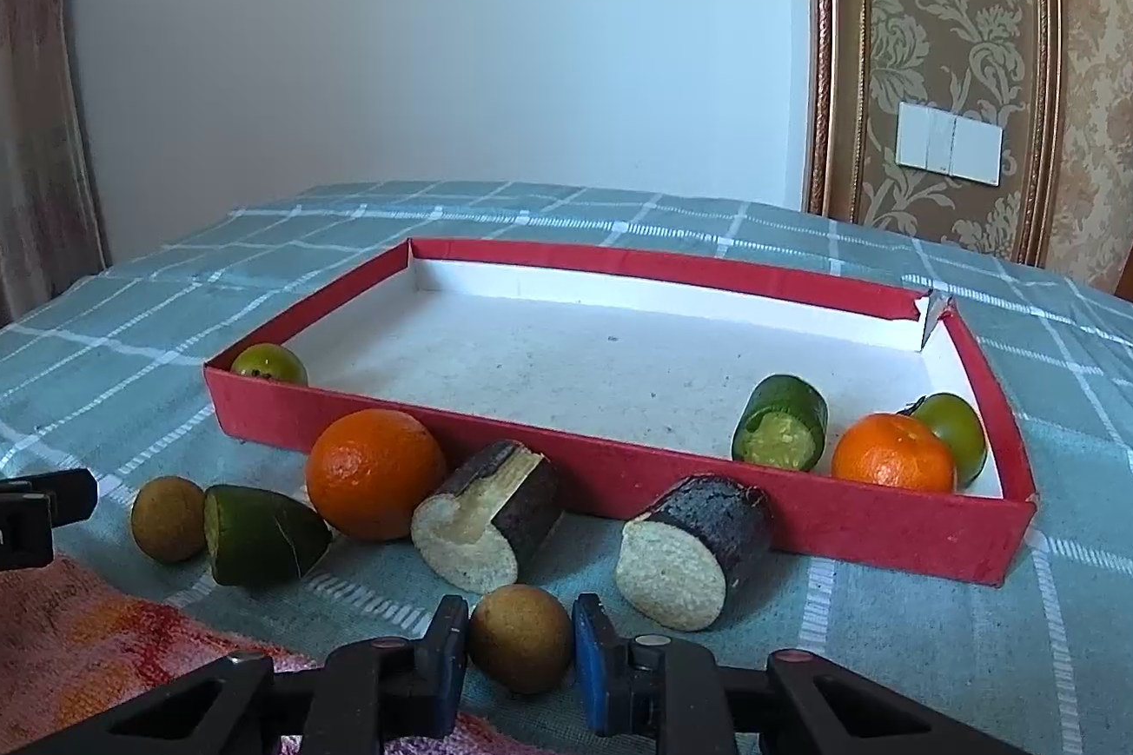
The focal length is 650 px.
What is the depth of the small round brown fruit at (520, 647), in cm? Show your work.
Actual size ≈ 2.4 cm
Edge pixels: (520, 583), (520, 695)
Size in the image = 695 - 583 = 112 px
Distance from the camera = focal length * actual size / size in the image = 650 * 2.4 / 112 = 13.9 cm
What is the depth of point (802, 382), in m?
0.221
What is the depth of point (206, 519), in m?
0.179
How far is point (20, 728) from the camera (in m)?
0.123
